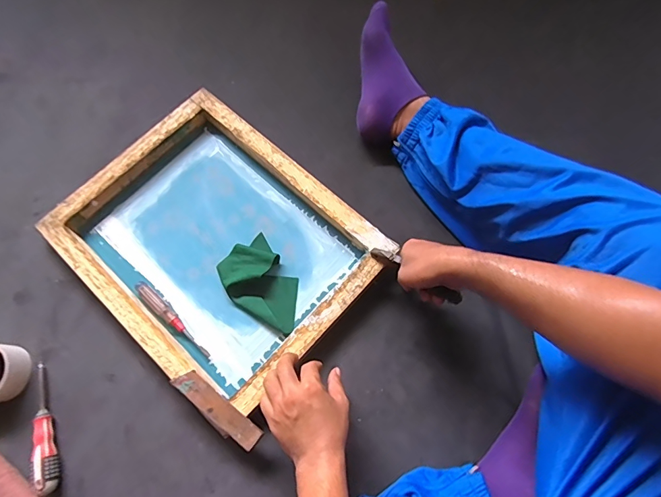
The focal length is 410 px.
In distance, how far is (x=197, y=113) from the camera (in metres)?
0.74

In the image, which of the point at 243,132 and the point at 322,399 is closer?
the point at 322,399

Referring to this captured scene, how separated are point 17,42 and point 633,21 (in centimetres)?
118.6

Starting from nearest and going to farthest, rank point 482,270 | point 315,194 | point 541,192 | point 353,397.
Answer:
point 482,270 < point 541,192 < point 353,397 < point 315,194

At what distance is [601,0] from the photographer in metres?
0.79

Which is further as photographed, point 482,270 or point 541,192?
point 541,192

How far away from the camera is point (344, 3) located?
847 millimetres

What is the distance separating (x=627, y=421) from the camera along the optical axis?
15.56 inches

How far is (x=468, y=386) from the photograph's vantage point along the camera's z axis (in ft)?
1.97

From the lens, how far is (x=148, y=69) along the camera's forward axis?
805mm

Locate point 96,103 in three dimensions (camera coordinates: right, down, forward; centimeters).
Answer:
(-44.6, -27.5, 77.9)

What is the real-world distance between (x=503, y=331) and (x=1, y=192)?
0.88m

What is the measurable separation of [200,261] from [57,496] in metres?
0.38

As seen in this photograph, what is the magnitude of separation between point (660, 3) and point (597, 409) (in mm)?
806

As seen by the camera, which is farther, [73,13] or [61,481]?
[73,13]

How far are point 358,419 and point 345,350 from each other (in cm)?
9.8

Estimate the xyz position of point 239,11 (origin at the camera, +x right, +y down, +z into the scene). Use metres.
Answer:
(-0.192, -0.499, 0.862)

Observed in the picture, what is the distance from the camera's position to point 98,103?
0.78 m

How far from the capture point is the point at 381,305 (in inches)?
24.89

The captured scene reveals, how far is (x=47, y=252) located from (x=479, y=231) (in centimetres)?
71.5

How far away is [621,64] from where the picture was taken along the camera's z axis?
742mm

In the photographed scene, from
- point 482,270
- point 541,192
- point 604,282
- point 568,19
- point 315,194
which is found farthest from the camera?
point 568,19

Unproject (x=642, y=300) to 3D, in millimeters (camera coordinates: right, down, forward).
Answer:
(271, 45, 356)
